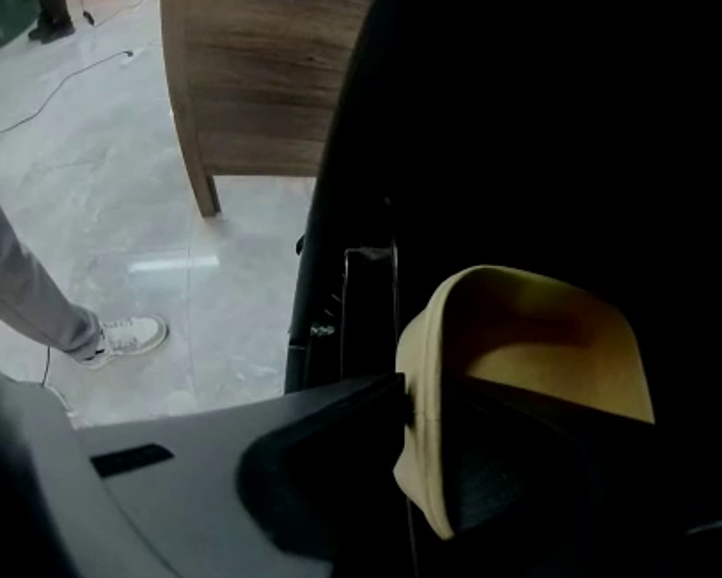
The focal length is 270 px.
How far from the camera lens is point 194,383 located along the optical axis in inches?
27.23

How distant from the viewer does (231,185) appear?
0.92 meters

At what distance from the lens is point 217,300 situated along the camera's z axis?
78.4 centimetres

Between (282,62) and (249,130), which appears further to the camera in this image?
(249,130)

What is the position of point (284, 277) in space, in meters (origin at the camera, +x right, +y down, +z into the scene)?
(-0.242, -0.033, 0.863)

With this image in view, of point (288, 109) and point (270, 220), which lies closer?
point (288, 109)

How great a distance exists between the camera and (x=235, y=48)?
0.38 metres

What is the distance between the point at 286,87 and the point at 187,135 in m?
0.27

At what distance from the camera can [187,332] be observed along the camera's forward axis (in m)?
0.73

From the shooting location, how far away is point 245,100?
1.621 feet

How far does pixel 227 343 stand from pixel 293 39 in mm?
745

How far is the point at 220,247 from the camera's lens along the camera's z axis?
0.84 metres

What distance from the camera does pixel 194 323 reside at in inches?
29.35

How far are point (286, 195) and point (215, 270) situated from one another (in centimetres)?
36.7

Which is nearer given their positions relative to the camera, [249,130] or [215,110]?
[215,110]

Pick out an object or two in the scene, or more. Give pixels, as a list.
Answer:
- pale yellow container [541, 335]

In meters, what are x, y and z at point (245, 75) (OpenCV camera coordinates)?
(-0.257, -0.414, 0.438)

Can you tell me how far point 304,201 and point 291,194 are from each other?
0.06 metres
